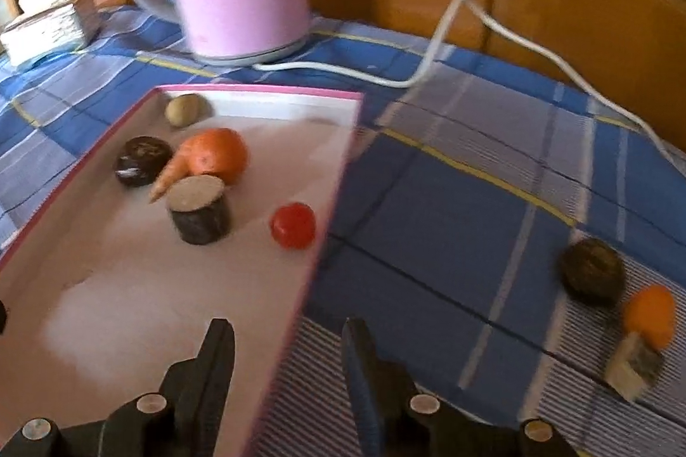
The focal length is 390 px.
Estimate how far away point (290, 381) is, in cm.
17.1
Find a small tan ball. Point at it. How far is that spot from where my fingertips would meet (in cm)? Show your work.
Where the fingertips would meet: pixel (290, 332), depth ≈ 12.9 cm
Small tan ball: pixel (186, 110), depth ≈ 30.6 cm
Ahead = object depth - fingertip depth = 30.6 - 12.9 = 17.7 cm
Right of the fingertips ≈ -8.5 cm
Down from the fingertips ≈ -13.2 cm
Total distance = √(ahead² + right² + down²) = √(17.7² + (-8.5)² + (-13.2)²) = 23.7 cm
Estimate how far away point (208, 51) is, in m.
0.379
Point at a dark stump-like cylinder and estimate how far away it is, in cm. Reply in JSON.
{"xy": [199, 218], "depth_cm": 21.0}
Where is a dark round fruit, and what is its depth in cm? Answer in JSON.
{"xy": [144, 161], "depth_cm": 25.6}
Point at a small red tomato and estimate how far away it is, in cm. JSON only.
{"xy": [293, 225], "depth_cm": 20.6}
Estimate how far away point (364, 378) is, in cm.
8.7
